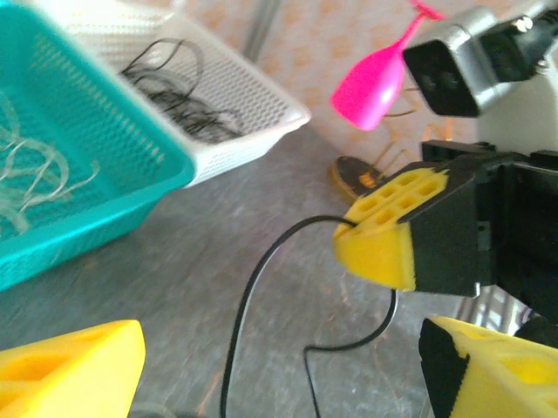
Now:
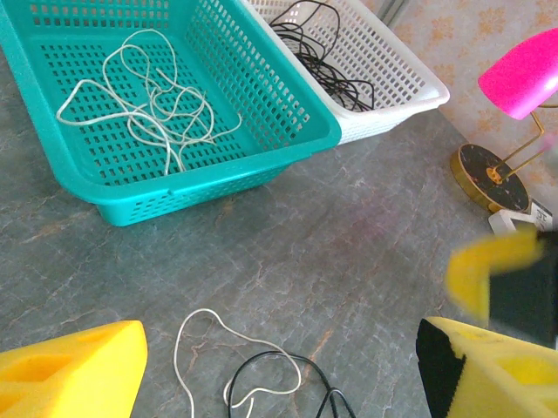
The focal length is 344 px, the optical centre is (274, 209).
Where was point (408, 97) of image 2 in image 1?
[275, 121]
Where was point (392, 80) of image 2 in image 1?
[259, 107]
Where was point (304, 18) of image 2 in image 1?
[166, 57]
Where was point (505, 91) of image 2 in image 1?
[353, 107]
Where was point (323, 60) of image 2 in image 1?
[188, 96]
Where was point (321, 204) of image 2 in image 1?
[199, 240]
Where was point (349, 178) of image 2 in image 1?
[227, 208]
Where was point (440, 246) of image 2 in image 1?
[326, 258]
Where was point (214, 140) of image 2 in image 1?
[65, 195]
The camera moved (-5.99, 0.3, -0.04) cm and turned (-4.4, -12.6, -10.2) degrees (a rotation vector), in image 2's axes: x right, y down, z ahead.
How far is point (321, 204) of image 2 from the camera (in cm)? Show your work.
In image 1: (199, 240)
Lens distortion: small
With the camera's turn undone = (199, 240) rotated by (4.4, 12.6, 10.2) degrees = (274, 206)
Disparity in x = 274 - 321 = -47 px
Pixels from centre = 274 - 274 = 0 px
Depth = (focal length × move right - pixels from centre × move ahead) / disparity = (344 × (-5.99) - 0 × (-0.04)) / (-47) = (-2060.56 - 0) / (-47) = -2060.56 / (-47) = 43.8 cm
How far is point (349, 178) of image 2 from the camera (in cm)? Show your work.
In image 1: (227, 208)
Lens distortion: small
With the camera's turn undone = (227, 208) rotated by (4.4, 12.6, 10.2) degrees = (306, 180)
Disparity in x = 306 - 349 = -43 px
Pixels from centre = 306 - 274 = 32 px
Depth = (focal length × move right - pixels from centre × move ahead) / disparity = (344 × (-5.99) - 32 × (-0.04)) / (-43) = (-2060.56 - (-1.28)) / (-43) = -2059.28 / (-43) = 47.9 cm
